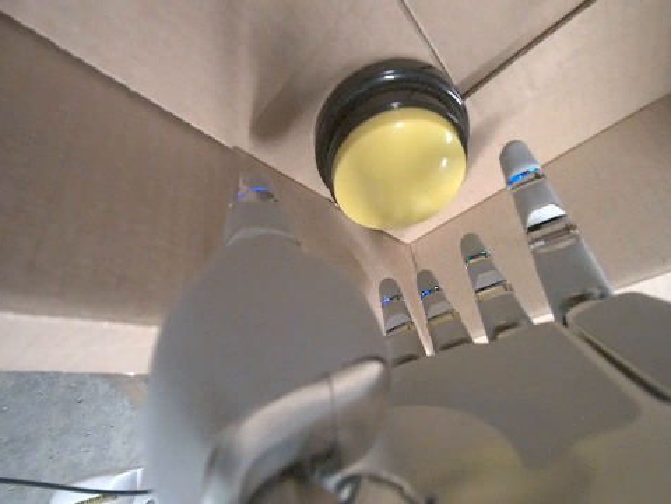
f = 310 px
Of the pair the spot at (562, 156) and the spot at (361, 56), the one farther out is the spot at (562, 156).
Of the pair the spot at (10, 395) and the spot at (288, 102), the one farther out is the spot at (10, 395).
Of the pair the spot at (565, 137) and the spot at (13, 388), the one farther out is the spot at (13, 388).
In camera coordinates, the spot at (283, 81) has a depth of 15.0cm.
The distance from the spot at (562, 156) to the spot at (13, 388) is 132.9cm.
Measured point to point, the spot at (361, 56) and the spot at (288, 102) are 4.1cm apart.
